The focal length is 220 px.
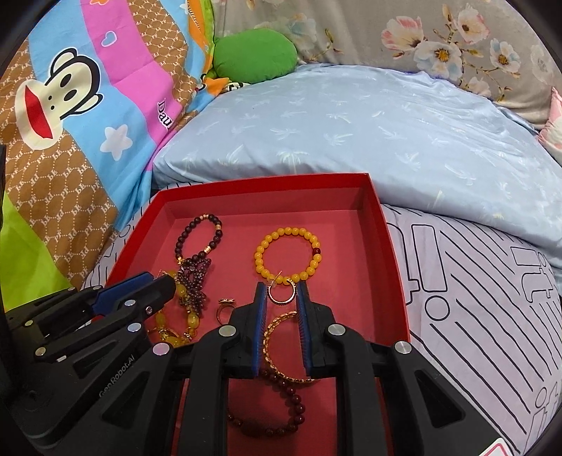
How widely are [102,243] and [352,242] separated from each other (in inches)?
13.93

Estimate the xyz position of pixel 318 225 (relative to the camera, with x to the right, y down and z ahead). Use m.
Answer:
(0.037, -0.011, 0.220)

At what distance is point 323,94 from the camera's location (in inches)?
16.89

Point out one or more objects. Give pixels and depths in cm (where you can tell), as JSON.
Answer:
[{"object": "orange bead bracelet", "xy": [288, 256]}, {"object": "small gold ring", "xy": [223, 305]}, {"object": "dark red bracelet", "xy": [278, 410]}, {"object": "red tray", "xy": [267, 182], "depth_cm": 21.3}, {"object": "gold cuff", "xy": [278, 347], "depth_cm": 14.9}]

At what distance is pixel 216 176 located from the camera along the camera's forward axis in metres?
0.296

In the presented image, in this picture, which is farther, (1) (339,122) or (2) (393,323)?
(1) (339,122)

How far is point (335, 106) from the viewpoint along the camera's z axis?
14.39 inches

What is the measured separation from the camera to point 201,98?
49.4 centimetres

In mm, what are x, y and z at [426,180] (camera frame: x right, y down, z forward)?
(165, -64, 204)

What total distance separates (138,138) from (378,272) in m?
0.414

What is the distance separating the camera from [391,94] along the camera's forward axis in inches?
16.67

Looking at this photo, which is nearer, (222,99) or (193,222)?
(193,222)

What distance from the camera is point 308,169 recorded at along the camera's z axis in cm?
24.4

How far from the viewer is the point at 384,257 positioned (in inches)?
5.80

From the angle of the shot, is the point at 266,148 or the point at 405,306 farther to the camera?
the point at 266,148

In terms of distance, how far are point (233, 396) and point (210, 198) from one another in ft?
0.652

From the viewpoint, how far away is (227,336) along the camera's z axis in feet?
0.243

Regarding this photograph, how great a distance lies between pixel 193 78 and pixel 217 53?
299mm
